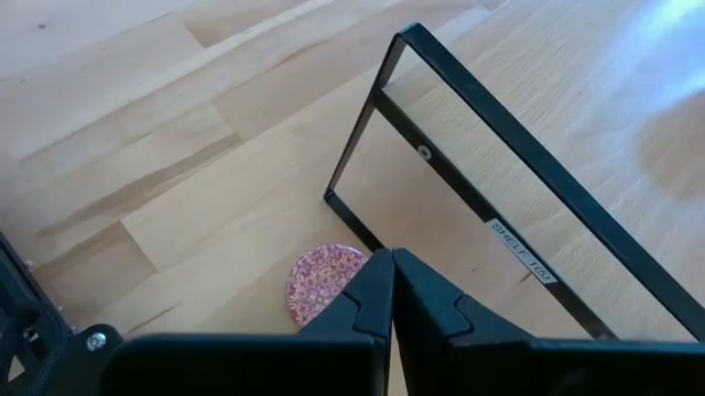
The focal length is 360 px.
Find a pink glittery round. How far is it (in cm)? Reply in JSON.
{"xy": [320, 283], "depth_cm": 23.0}
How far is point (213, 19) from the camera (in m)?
0.32
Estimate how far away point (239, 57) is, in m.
0.32
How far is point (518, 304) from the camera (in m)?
0.30
